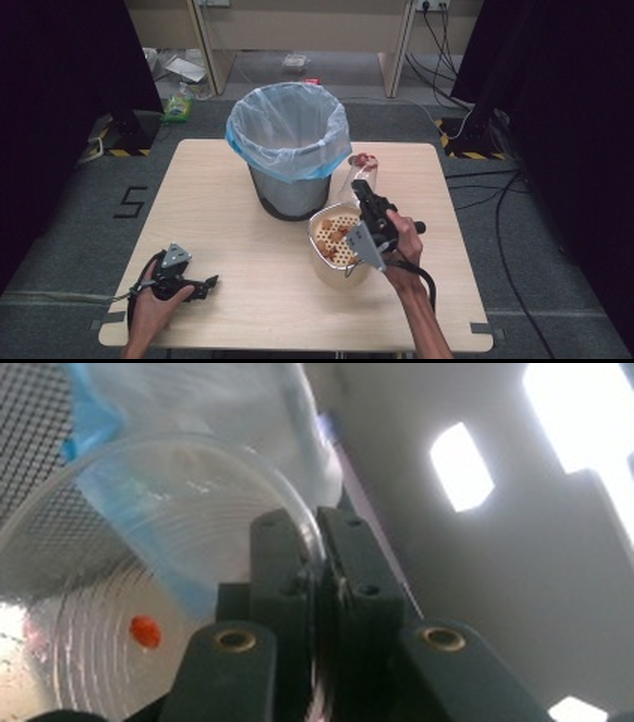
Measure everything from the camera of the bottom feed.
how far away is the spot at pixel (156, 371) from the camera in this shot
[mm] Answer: Looks like 162 mm.
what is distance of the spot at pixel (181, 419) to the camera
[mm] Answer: It's roughly 170 mm from the lens.
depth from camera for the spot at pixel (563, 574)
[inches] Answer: Around 101.4 in.
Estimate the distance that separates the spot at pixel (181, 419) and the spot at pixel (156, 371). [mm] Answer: About 17 mm, straight-line.
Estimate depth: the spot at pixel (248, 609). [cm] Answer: 8.5 cm.
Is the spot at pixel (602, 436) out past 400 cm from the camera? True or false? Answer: False.
